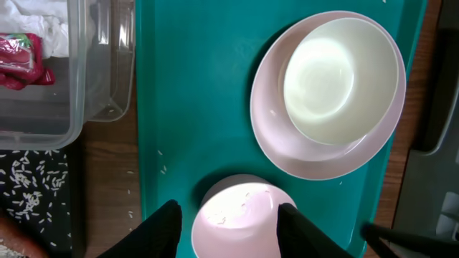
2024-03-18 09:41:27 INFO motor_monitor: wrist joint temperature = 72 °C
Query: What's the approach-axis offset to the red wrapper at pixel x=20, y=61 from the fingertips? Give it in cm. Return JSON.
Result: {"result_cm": 12}
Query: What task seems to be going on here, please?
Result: The gripper seems to be picking up or placing a pale pink cup or bowl.
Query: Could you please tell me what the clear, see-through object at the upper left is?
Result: It is a clear plastic container.
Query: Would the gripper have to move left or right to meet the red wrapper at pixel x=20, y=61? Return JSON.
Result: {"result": "left"}
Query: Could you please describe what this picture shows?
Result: Seen from above, a teal mat on a dark wooden surface holds a white bowl on a pale pink plate and a pale pink cup or bowl between two dark gripper fingers, with a clear plastic container at the upper left.
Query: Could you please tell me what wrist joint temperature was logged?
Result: The logged wrist joint temperature was 72 °C.
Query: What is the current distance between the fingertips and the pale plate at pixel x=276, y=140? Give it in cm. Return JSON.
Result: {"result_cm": 19}
